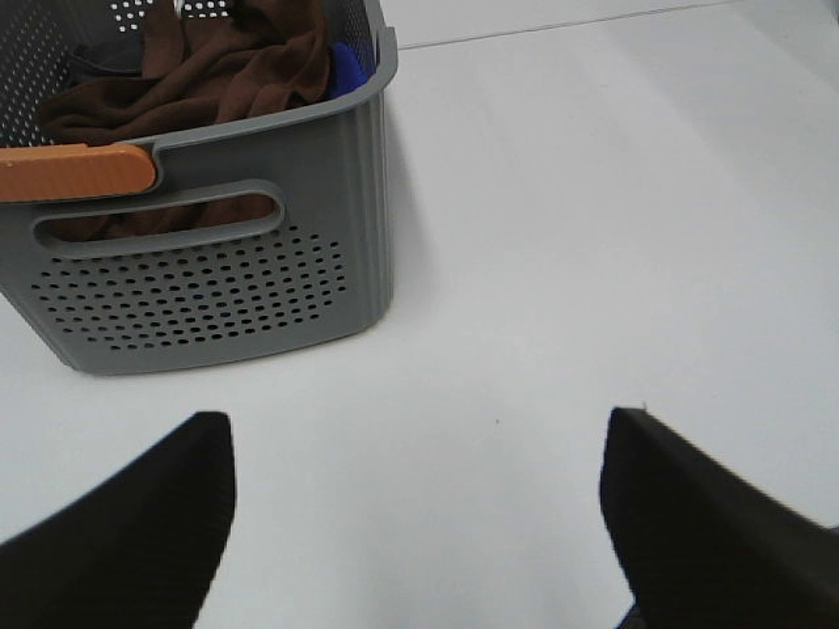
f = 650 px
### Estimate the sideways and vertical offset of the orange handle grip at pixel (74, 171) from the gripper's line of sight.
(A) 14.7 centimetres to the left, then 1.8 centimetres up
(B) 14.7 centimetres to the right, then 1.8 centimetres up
A

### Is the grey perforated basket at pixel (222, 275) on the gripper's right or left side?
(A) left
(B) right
A

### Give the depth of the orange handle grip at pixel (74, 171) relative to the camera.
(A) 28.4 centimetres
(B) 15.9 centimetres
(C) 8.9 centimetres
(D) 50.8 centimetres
A

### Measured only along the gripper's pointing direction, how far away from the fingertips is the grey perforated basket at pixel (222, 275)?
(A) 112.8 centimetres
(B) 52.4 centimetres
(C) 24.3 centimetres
C

